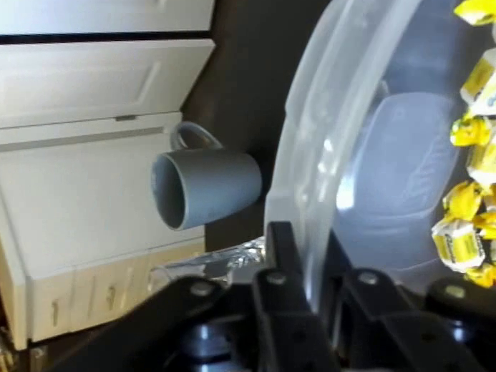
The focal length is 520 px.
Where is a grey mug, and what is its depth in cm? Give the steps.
Position in the image: (207, 182)
Opposite edges: (156, 159), (240, 209)
Size in the image = sqrt((240 - 156)**2 + (209 - 159)**2) = 98 px
True size ~ 11.3 cm
Distance from the camera = focal length * true size / size in the image = 520 * 11.3 / 98 = 60.0 cm
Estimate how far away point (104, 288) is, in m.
2.12
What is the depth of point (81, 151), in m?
2.22
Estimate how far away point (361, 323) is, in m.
0.12
